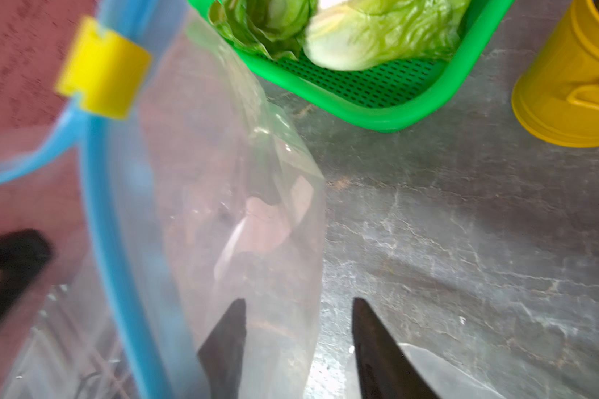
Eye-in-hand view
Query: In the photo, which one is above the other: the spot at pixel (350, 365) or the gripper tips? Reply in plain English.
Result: The gripper tips appear above the spot at pixel (350, 365) in the photo.
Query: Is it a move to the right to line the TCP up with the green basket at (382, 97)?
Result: yes
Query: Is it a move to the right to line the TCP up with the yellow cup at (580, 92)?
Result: yes
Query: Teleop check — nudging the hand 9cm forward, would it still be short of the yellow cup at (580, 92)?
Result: yes
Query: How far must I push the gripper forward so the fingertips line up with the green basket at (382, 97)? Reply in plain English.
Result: Measured along the approach axis, the fingertips are short of the green basket at (382, 97) by 24.2cm.
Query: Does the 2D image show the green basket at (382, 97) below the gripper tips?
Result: No.
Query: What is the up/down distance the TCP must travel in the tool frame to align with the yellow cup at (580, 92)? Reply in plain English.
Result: The TCP, moving up or down in the tool frame to center on the yellow cup at (580, 92), needs to go 6.2cm up.
